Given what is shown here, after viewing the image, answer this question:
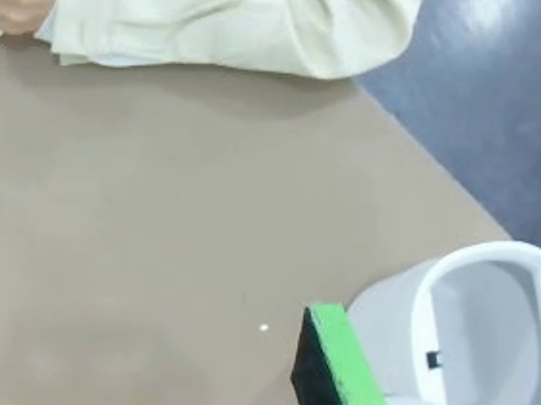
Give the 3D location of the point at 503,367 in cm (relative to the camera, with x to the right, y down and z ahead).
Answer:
(18.2, 12.7, 51.7)

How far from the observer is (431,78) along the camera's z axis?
170.1 cm

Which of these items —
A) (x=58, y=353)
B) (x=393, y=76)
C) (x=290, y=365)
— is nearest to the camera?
(x=58, y=353)

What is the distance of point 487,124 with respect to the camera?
1709mm

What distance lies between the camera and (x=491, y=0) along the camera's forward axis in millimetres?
1814

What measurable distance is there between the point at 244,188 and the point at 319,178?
64mm

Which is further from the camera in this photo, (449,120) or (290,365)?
(449,120)

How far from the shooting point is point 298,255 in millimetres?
554

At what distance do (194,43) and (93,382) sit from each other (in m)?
0.267

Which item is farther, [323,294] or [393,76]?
[393,76]

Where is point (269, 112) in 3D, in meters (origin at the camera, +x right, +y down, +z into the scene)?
(0.000, -0.074, 0.579)

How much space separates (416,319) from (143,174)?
0.240 metres

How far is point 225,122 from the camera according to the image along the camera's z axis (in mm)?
567

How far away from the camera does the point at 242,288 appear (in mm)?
537

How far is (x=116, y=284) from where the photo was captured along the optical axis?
1.687 ft

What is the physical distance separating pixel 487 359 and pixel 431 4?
140.0 cm

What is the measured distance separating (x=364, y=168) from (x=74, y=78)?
25.0 cm

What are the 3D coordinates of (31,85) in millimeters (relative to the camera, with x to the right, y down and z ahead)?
(-190, -93, 535)

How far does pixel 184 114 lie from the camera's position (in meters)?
0.560

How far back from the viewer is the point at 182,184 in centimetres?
54.6

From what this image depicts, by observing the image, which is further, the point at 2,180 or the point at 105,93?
the point at 105,93

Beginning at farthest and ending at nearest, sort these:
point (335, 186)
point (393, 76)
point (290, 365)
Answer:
point (393, 76) → point (335, 186) → point (290, 365)

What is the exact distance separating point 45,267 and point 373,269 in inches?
10.18
